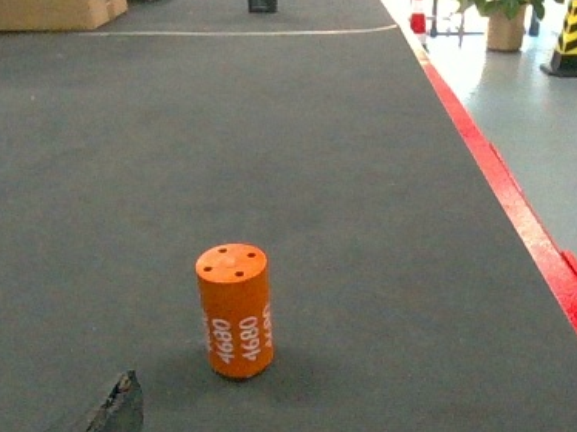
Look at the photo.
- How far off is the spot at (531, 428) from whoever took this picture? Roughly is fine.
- Roughly 14 in.
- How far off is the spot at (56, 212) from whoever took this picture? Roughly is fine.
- Roughly 25 in.
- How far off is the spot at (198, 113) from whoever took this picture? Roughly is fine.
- Roughly 37 in.
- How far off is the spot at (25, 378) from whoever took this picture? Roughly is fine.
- Roughly 16 in.
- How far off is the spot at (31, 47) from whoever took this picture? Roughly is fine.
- Roughly 54 in.
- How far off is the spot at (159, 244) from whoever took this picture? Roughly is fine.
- Roughly 23 in.
